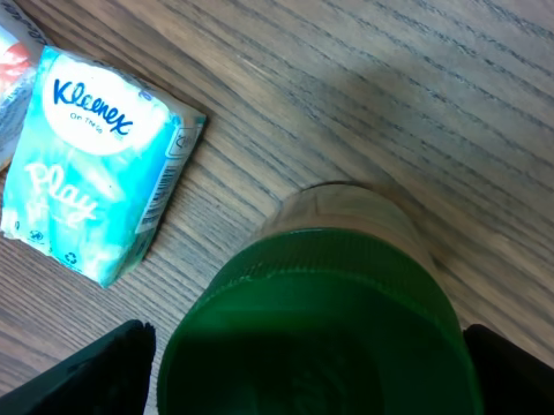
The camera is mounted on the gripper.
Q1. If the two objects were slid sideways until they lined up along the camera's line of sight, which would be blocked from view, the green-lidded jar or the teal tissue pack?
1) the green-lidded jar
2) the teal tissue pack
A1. 2

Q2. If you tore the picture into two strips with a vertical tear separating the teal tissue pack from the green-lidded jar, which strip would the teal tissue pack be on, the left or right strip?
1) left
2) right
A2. 1

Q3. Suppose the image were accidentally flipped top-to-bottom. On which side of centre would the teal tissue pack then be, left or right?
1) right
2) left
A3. 2

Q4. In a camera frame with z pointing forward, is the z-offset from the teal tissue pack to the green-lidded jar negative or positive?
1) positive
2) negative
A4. 2

